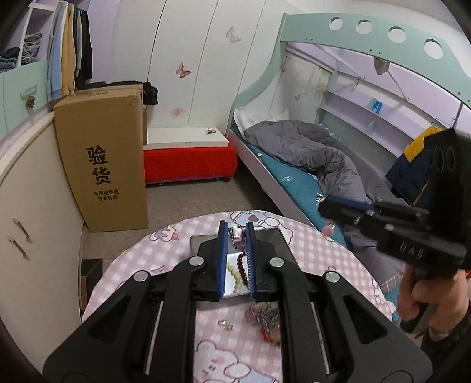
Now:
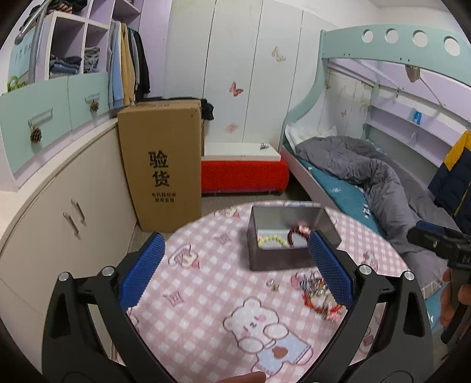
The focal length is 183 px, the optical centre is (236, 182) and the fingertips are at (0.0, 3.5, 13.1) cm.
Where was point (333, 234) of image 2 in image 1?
[288, 254]
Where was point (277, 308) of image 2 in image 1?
[234, 348]
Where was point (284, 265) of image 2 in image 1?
[236, 299]
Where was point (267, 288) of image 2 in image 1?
[219, 328]
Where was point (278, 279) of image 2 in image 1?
[231, 316]
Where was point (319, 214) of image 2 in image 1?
[274, 236]
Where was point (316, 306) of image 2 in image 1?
[276, 340]
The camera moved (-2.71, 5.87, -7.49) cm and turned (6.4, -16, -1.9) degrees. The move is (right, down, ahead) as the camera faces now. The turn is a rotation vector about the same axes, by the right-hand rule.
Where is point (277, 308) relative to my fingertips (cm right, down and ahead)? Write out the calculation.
Same point in image 1: (234, 348)
Lens distortion: too large to triangulate
Depth by eye ≈ 21.2 cm
Right of the camera ≈ 5.9 cm
Down from the camera ≈ 18.4 cm
From the fingertips = (right, down, depth) − fingertips = (5.9, 18.4, 21.2) − (0.0, 3.5, 13.1) = (5.9, 14.9, 8.1) cm
Between the fingers? no
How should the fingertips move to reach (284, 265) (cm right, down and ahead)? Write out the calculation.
Same point in image 1: (236, 299)
Lens distortion: too large to triangulate
Depth by eye ≈ 26.0 cm
Right of the camera ≈ 7.6 cm
Down from the camera ≈ 13.2 cm
From the fingertips = (right, down, depth) − fingertips = (7.6, 13.2, 26.0) − (0.0, 3.5, 13.1) = (7.6, 9.7, 12.9) cm
Between the fingers? no
